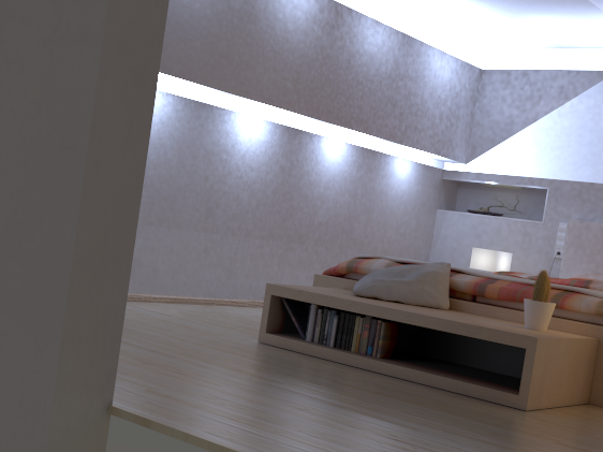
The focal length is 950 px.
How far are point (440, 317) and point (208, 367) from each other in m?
1.08

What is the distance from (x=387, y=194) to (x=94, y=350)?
17.5 ft

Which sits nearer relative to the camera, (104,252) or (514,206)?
(104,252)

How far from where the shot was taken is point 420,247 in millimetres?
8339

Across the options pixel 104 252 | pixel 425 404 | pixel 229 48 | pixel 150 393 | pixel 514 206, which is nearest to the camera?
pixel 104 252

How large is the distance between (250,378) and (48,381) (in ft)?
3.68

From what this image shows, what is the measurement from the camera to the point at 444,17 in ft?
24.5

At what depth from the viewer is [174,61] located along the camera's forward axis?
5659 millimetres

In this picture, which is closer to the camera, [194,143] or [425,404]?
[425,404]

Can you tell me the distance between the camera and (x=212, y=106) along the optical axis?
6242 mm

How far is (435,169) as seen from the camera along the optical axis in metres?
8.37

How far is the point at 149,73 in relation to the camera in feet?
9.18

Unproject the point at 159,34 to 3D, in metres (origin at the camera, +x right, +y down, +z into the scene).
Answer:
(-0.41, -0.56, 2.81)

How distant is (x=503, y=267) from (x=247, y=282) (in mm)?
2191

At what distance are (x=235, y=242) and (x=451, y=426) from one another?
11.4 ft

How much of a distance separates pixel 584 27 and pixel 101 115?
17.3 feet

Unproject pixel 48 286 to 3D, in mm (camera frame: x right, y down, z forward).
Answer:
(-720, 172, 2713)

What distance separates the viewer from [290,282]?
277 inches

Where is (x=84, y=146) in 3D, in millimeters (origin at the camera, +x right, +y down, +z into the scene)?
(-604, -220, 2668)

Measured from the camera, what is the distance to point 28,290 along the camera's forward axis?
2.77m

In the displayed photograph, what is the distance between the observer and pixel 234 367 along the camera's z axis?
3865 millimetres

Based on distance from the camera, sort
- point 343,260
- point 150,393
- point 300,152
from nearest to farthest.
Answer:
point 150,393, point 300,152, point 343,260

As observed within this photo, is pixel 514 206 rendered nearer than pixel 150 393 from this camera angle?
No
